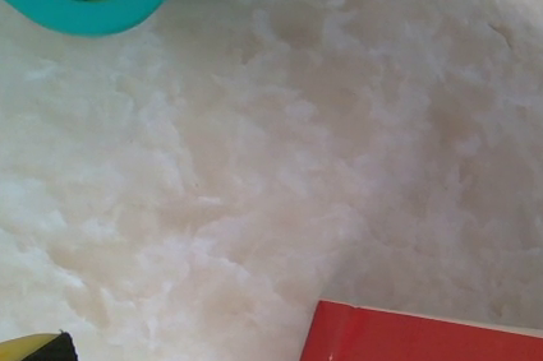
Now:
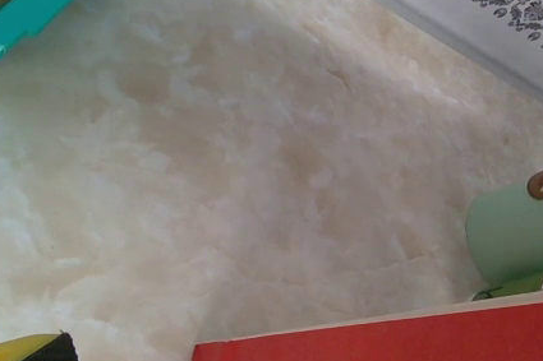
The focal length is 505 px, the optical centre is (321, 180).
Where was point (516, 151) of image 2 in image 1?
out of view
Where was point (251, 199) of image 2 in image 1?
[391, 159]
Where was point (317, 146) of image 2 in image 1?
[468, 109]
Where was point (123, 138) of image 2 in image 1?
[271, 82]
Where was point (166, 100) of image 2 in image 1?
[317, 45]
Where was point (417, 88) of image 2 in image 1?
out of view
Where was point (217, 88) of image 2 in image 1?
[370, 37]
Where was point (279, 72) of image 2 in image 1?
[437, 23]
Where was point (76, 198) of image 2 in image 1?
[222, 138]
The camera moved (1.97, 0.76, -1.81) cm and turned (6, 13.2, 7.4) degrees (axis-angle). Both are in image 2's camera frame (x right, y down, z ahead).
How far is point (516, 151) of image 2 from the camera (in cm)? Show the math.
Match in image 1: out of view, so can't triangulate
Depth by eye ≈ 57.5 cm
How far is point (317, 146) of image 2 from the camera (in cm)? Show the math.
Match in image 1: (468, 109)
Lens distortion: small
With the camera's turn undone = (468, 109) rotated by (-6, -13.2, -7.4) degrees = (341, 154)
Disparity in x = 341 − 317 = 24 px
Pixels from centre = 341 − 321 = 20 px
Depth = (focal length × move right − pixels from centre × move ahead) ÷ disparity = (505 × 1.97 − 20 × (-1.81)) ÷ 24 = (994.85 − (-36.2)) ÷ 24 = 1031.05 ÷ 24 = 43.0 cm
